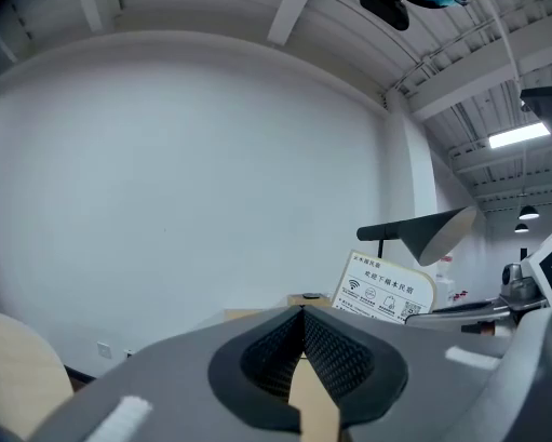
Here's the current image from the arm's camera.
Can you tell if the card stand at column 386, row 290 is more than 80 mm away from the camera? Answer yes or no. Yes
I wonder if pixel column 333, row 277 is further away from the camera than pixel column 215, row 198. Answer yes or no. Yes
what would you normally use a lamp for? it's normally used to light up a space.
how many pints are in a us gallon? 8 pints
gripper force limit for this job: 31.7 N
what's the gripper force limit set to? 31.7 N
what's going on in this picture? it's a wide-angle view from a gripper in a room with a big white wall, showing a cone-shaped lamp shade, a white sign with chinese text and icons, and a ceiling with exposed beams.
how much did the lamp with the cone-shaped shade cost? i can't tell the lamp's price from a photo.
